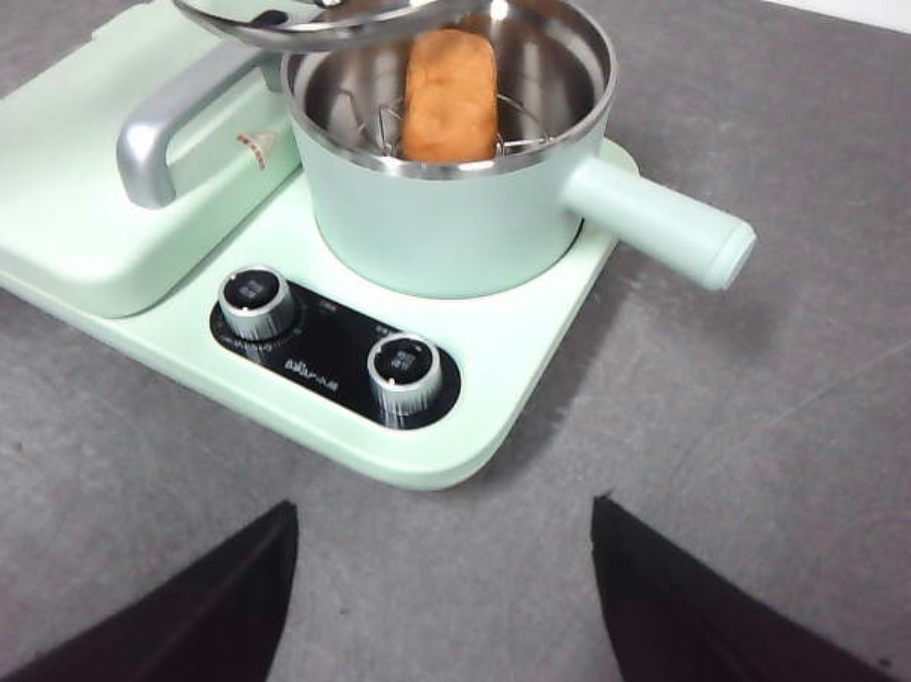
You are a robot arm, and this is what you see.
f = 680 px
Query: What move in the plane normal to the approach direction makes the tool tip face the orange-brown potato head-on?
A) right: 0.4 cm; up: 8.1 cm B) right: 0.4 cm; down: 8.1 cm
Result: A) right: 0.4 cm; up: 8.1 cm
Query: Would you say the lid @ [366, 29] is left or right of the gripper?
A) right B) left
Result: B) left
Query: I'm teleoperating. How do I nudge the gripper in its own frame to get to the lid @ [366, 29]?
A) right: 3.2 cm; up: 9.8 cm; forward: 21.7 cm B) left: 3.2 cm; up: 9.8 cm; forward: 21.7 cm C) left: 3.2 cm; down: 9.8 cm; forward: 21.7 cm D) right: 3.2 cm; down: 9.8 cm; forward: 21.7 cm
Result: B) left: 3.2 cm; up: 9.8 cm; forward: 21.7 cm
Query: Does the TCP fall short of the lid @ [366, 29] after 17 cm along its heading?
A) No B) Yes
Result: B) Yes
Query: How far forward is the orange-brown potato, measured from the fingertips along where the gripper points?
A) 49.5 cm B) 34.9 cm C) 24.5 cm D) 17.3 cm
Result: C) 24.5 cm
